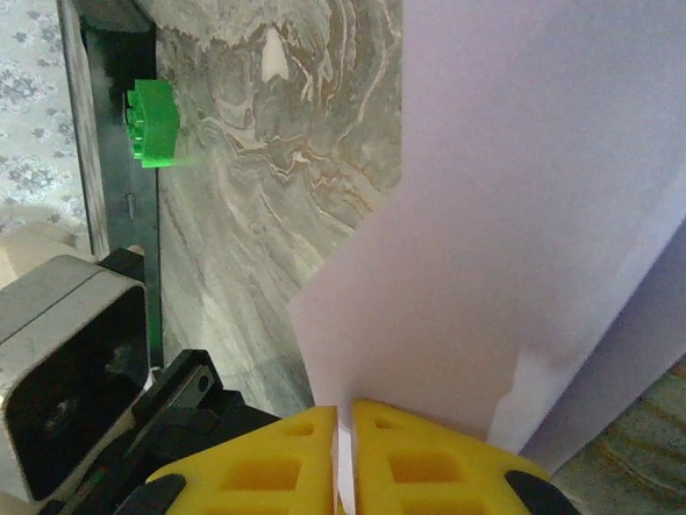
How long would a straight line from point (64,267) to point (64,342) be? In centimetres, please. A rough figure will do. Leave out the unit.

2

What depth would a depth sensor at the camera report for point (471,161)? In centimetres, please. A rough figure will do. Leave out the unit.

9

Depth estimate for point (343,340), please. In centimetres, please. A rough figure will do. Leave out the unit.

9

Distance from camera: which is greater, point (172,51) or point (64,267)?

point (172,51)

